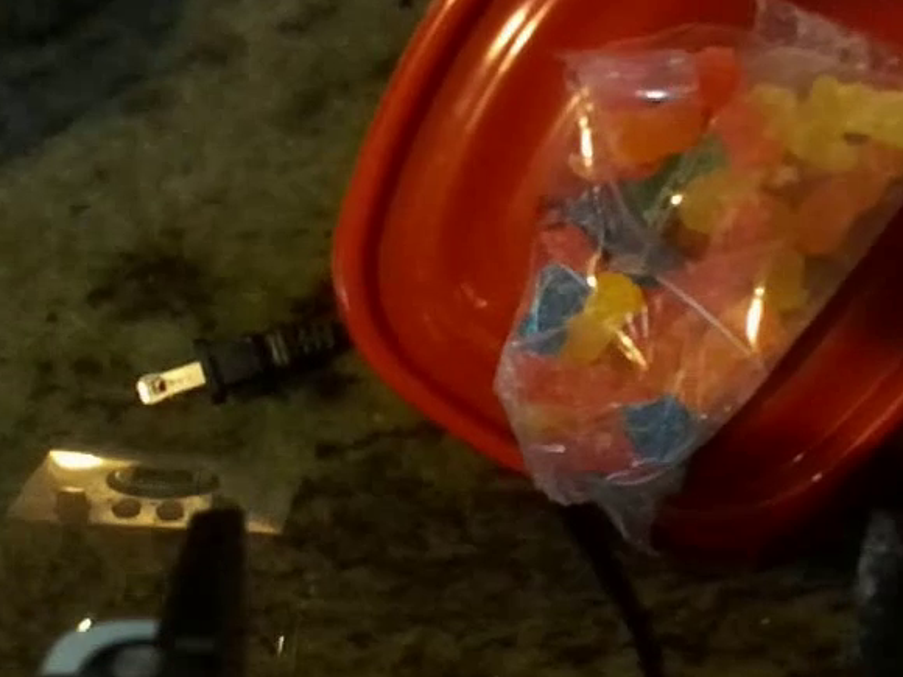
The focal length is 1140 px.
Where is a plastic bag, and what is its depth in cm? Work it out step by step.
Pixel: (763, 134)
Edges: (512, 424), (820, 17)
Span in the image = sqrt((820 - 512)^2 + (424 - 17)^2) = 510 px
True span ≈ 11.2 cm
Distance from the camera = focal length * true span / span in the image = 1140 * 11.2 / 510 = 25.0 cm
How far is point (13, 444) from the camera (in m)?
0.342
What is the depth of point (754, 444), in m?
0.307
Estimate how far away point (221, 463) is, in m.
0.338
